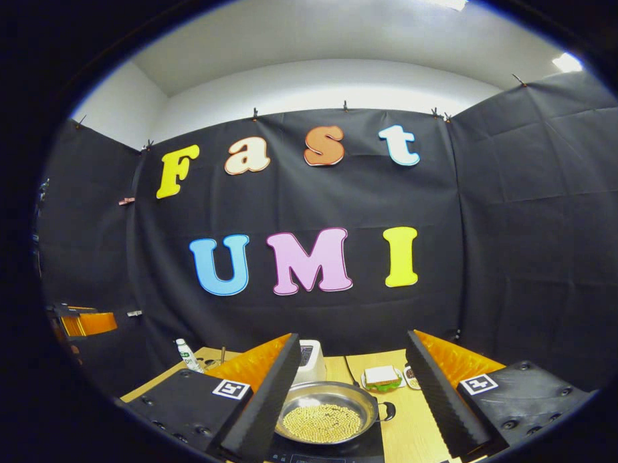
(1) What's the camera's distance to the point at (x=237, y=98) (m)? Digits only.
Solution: 1.101
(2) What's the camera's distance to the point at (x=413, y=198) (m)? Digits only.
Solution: 0.929
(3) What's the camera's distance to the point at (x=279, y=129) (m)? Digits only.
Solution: 1.009
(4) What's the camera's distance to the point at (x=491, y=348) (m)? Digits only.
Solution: 0.608
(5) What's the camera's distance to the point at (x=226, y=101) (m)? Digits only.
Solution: 1.102
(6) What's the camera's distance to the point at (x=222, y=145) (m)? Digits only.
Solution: 1.030
